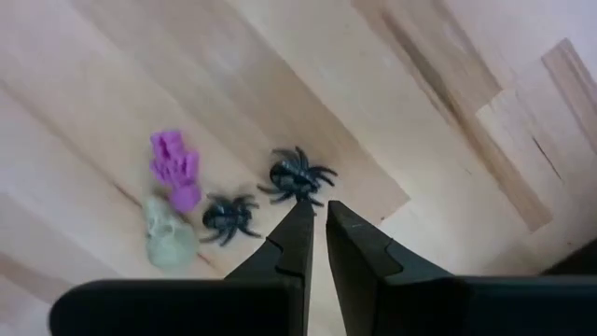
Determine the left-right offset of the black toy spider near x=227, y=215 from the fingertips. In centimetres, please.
4.3 cm to the left, approximately.

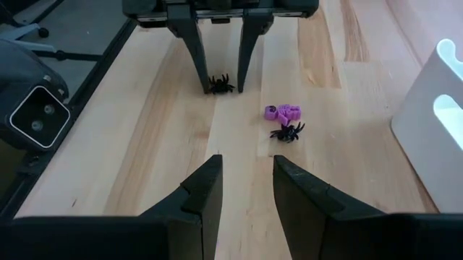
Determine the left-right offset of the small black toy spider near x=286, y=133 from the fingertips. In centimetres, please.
4.1 cm to the right, approximately.

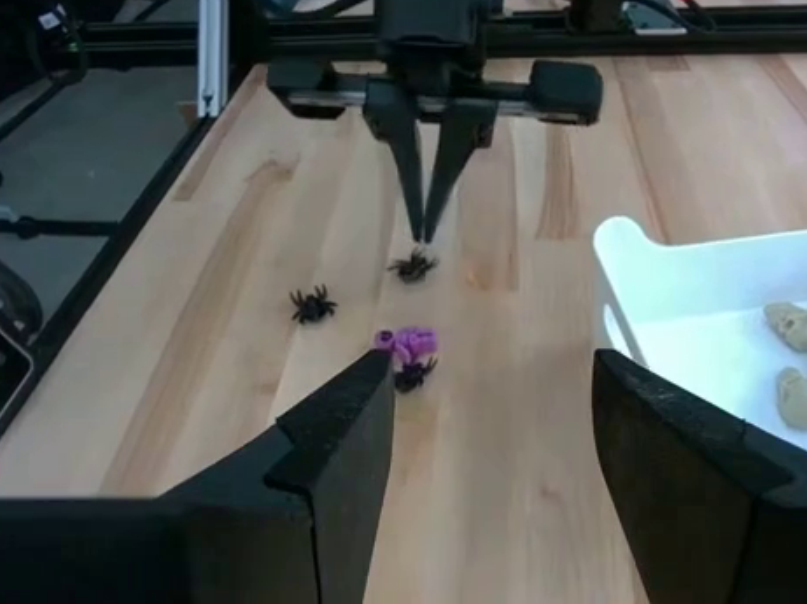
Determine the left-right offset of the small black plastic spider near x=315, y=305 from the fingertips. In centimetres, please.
9.3 cm to the left, approximately.

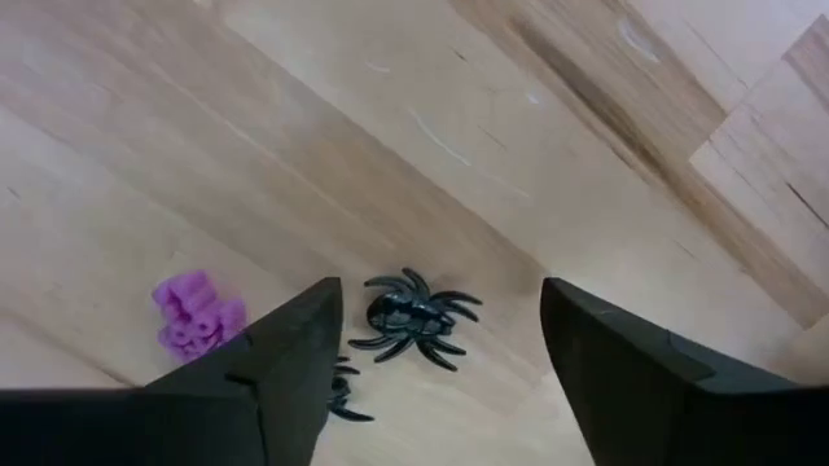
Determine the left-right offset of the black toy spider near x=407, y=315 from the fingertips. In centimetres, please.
1.2 cm to the left, approximately.

